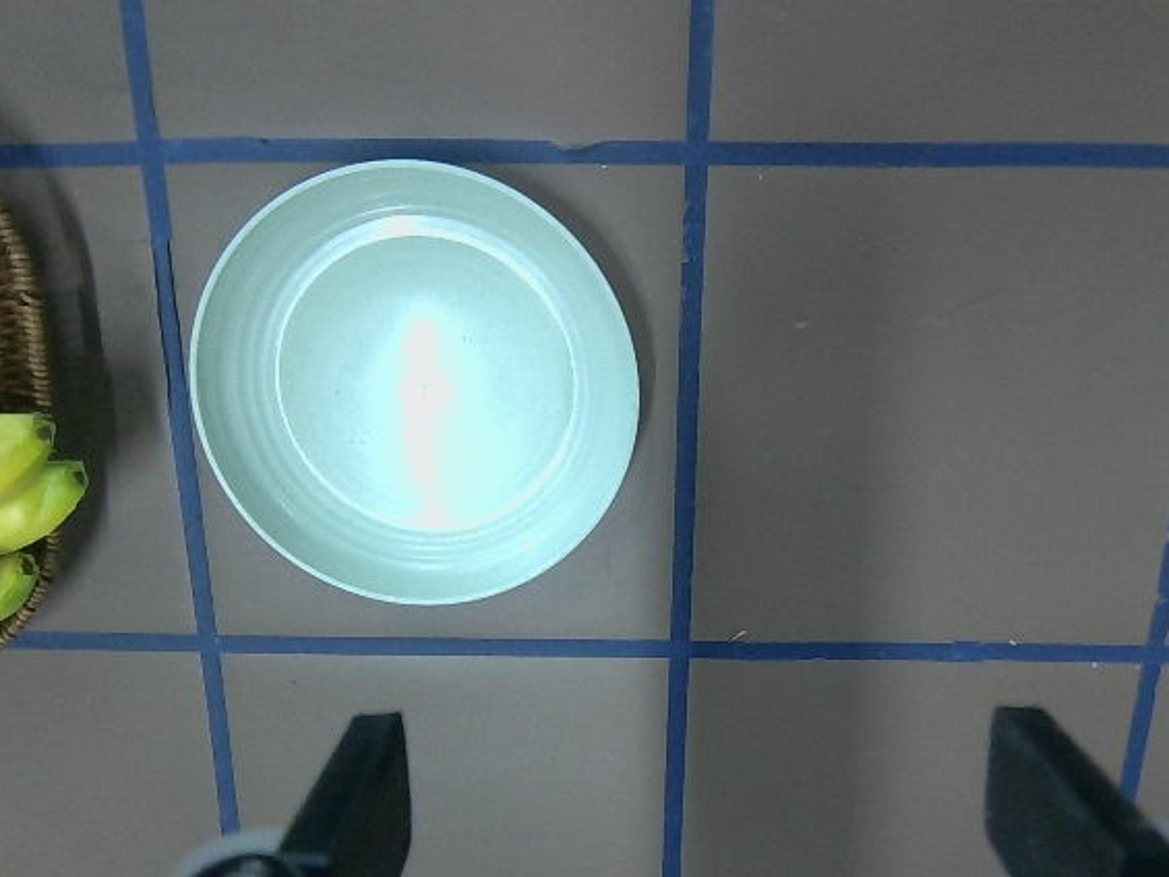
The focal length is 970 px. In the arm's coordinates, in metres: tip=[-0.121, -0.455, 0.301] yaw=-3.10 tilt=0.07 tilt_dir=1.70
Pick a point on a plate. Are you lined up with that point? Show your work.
Plate: pixel (414, 371)
Going straight down, the gripper lands at: (662, 399)
Gap right in the picture ≈ -0.113 m
Gap up in the picture ≈ 0.015 m
Picture right, in the arm's axes = (cos(yaw), sin(yaw)) = (cos(-3.10), sin(-3.10)) = (-0.999, -0.042)
Picture up, in the arm's axes = (-sin(yaw), cos(yaw)) = (0.042, -0.999)
Move = gap right × picture right + gap up × picture up = -0.113 × (-0.999, -0.042) + 0.015 × (0.042, -0.999) = (0.114, -0.010) m
New position = tip + move = (-0.121, -0.455) + (0.114, -0.010) = (-0.007, -0.465) m
Distance to move = √(0.114² + (-0.010)²) = 0.114 m
Lined up (within 0.02 m)? 0.114 ≥ 0.02, so no
